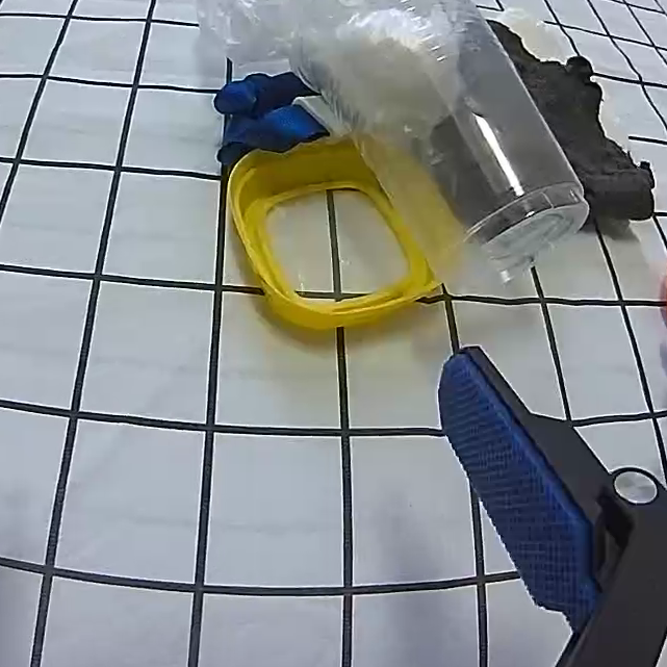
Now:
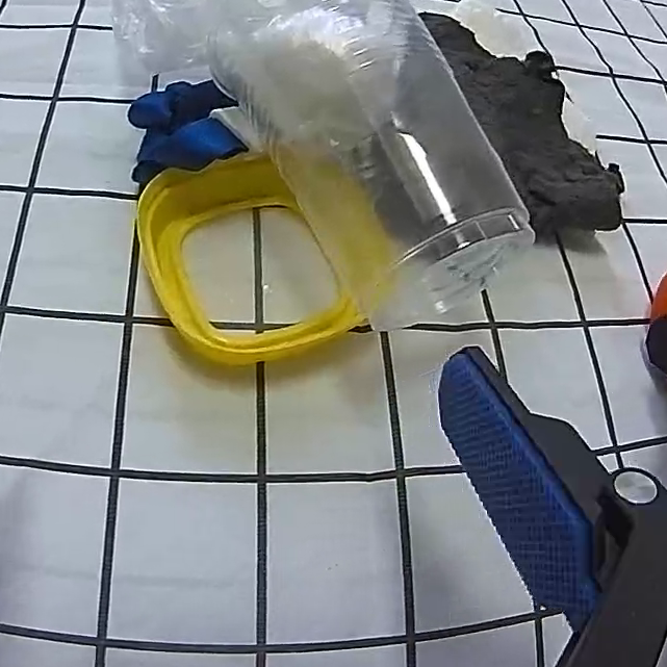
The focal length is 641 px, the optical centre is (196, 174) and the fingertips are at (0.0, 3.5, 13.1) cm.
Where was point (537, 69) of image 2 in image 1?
[577, 72]
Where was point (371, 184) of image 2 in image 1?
[437, 169]
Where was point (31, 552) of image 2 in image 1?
[127, 503]
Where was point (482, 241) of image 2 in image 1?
[546, 211]
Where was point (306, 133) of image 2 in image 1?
[383, 121]
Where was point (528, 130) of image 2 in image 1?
[569, 128]
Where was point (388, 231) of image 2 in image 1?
[454, 211]
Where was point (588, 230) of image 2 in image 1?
[622, 220]
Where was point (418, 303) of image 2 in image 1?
[483, 272]
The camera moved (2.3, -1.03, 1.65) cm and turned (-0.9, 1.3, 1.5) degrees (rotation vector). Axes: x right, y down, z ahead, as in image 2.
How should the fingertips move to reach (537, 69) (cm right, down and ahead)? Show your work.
In image 1: (577, 72)
Lens distortion: too large to triangulate
Estimated depth ≈ 23.4 cm
Right of the camera ≈ 14.0 cm
Down from the camera ≈ -4.3 cm
Offset = (right, down, depth) − fingertips = (14.0, -4.3, 23.4) − (0.0, 3.5, 13.1) = (14.0, -7.8, 10.3) cm
If I closed now, would that point be between the fingertips? no
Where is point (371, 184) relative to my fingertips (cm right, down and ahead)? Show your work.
In image 1: (437, 169)
Lens distortion: too large to triangulate
Estimated depth ≈ 15.6 cm
Right of the camera = (x − centre x) × depth / focal length = (371 − 196) × 15.6 / 641 = 4.3 cm
Down from the camera = (y − centre y) × depth / focal length = (184 − 174) × 15.6 / 641 = 0.2 cm
Offset = (right, down, depth) − fingertips = (4.3, 0.2, 15.6) − (0.0, 3.5, 13.1) = (4.3, -3.3, 2.5) cm
If I closed now, would that point be between the fingertips? no
